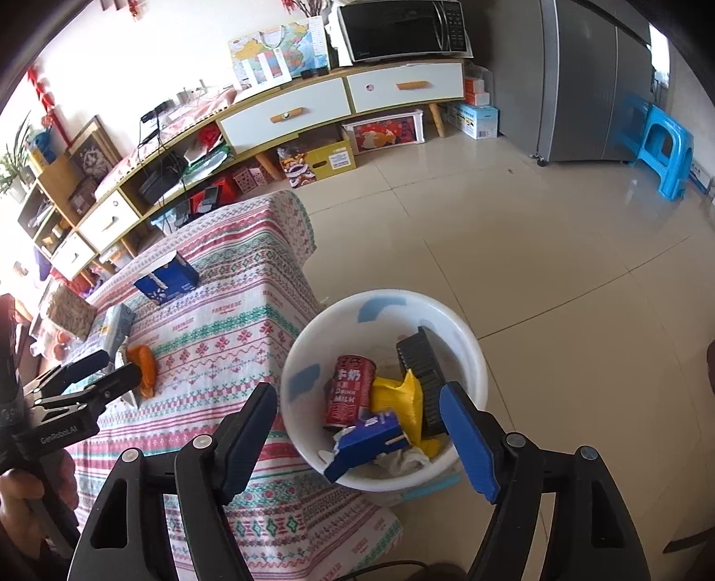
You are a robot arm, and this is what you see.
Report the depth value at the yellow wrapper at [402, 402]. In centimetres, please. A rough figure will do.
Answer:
25 centimetres
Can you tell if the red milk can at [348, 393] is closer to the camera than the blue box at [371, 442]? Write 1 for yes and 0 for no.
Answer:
0
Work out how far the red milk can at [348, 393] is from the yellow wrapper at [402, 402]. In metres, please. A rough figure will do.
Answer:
0.06 metres
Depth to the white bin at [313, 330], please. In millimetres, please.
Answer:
273 millimetres
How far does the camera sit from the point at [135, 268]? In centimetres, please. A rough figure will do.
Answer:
41 centimetres
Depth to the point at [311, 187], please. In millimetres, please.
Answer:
966 millimetres
